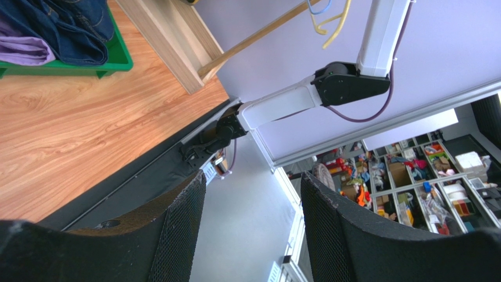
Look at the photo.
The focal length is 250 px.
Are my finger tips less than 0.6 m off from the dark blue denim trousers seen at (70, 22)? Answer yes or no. yes
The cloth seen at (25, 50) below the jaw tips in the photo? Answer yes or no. no
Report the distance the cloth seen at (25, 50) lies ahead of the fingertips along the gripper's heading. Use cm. 23.3 cm
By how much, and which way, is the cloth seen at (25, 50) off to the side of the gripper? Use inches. left: 12.3 in
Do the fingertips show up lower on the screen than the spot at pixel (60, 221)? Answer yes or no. no
